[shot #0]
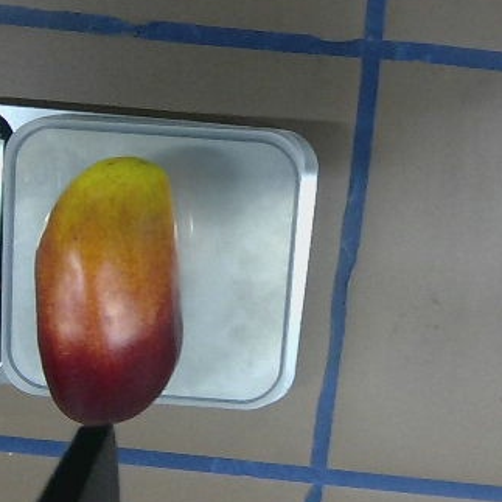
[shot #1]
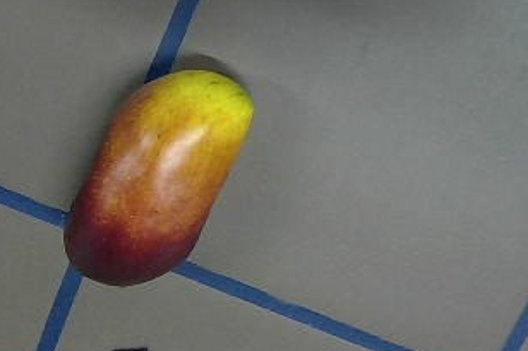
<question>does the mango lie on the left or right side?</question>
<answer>Left.</answer>
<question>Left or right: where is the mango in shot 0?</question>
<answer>Left.</answer>
